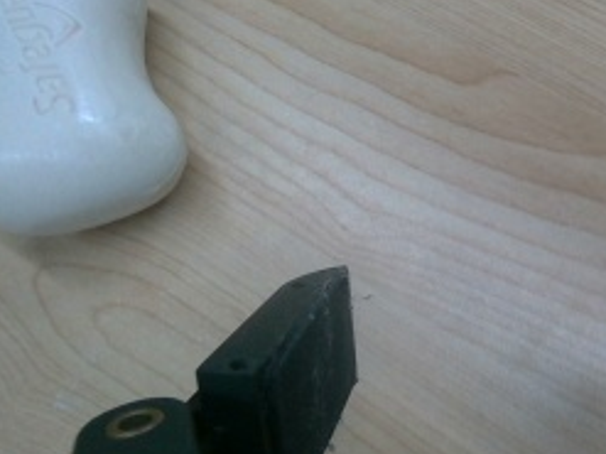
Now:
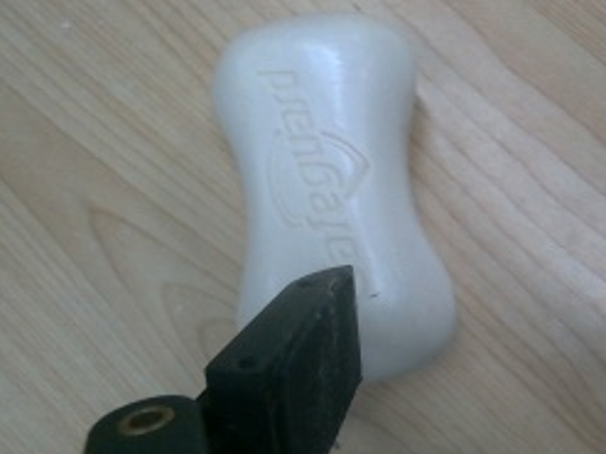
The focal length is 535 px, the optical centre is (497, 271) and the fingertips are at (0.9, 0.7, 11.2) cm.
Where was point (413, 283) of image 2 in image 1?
[124, 109]
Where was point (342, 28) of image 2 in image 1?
out of view
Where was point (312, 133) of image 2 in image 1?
[25, 5]
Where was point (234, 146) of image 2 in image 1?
out of view
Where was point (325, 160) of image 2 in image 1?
[36, 22]
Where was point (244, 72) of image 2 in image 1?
out of view
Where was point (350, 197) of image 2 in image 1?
[60, 45]
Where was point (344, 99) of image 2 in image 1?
out of view
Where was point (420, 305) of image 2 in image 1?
[133, 125]
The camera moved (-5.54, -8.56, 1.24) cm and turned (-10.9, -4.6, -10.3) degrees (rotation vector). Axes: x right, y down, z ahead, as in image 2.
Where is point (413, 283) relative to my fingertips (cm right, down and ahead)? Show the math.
Same point in image 1: (124, 109)
Lens distortion: small
With the camera's turn undone = (124, 109) rotated by (10.9, 4.6, 10.3) degrees = (199, -64)
Shift in y = -64 - 283 = -347 px
Pixels from centre = -64 - 271 = -335 px
Depth = (focal length * move down - pixels from centre * move ahead) / shift = (535 * (-8.56) - (-335) * 1.24) / (-347) = (-4579.6 - (-415.4)) / (-347) = -4164.2 / (-347) = 12.0 cm
Right of the camera = (x - centre x) * depth / focal length = (413 - 497) * 12.0 / 535 = -1.9 cm
Down from the camera = (y - centre y) * depth / focal length = (283 - 271) * 12.0 / 535 = 0.3 cm
Offset = (right, down, depth) - fingertips = (-1.9, 0.3, 12.0) - (0.9, 0.7, 11.2) = (-2.8, -0.4, 0.8) cm
Between the fingers? maybe
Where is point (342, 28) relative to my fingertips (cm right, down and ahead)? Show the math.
Same point in image 1: out of view, so can't triangulate
Estimated depth ≈ 12.7 cm
Right of the camera = (x - centre x) * depth / focal length = (342 - 497) * 12.7 / 535 = -3.7 cm
Down from the camera = (y - centre y) * depth / focal length = (28 - 271) * 12.7 / 535 = -5.8 cm
Offset = (right, down, depth) - fingertips = (-3.7, -5.8, 12.7) - (0.9, 0.7, 11.2) = (-4.6, -6.5, 1.5) cm
Between the fingers? no
